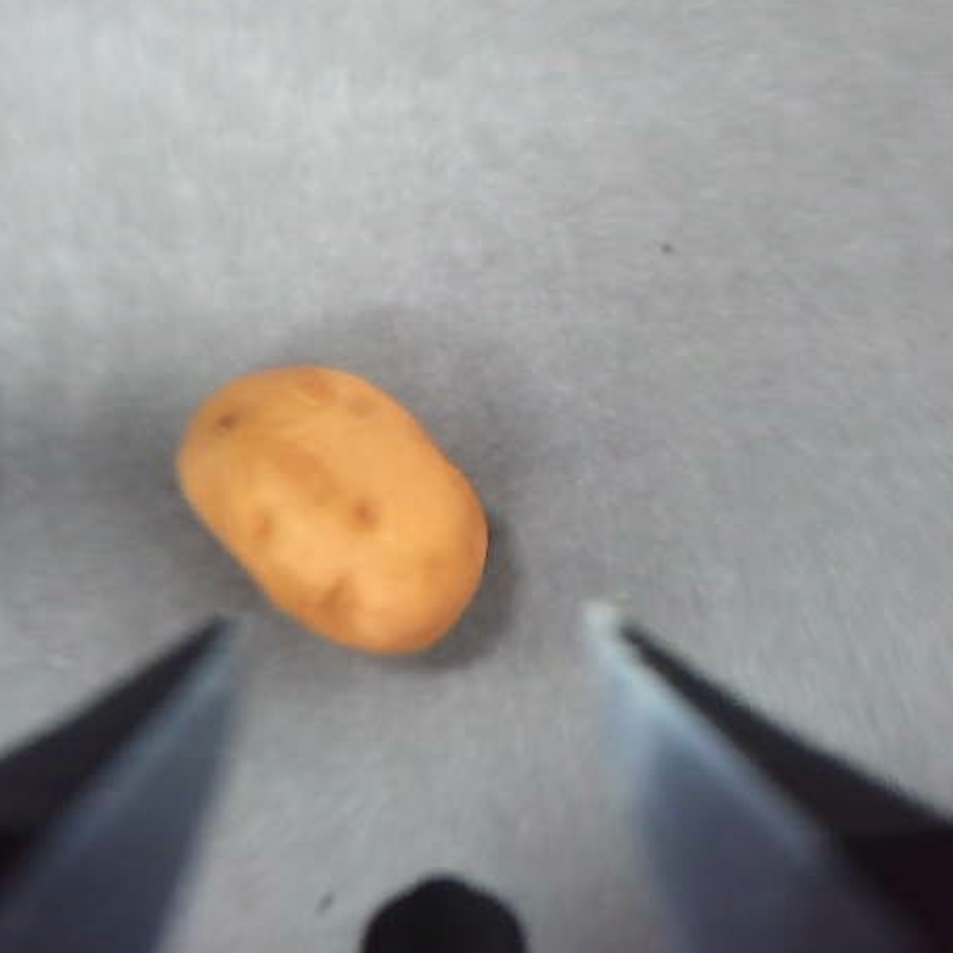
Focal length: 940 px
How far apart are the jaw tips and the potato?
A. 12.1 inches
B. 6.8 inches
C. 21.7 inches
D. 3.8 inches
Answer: D
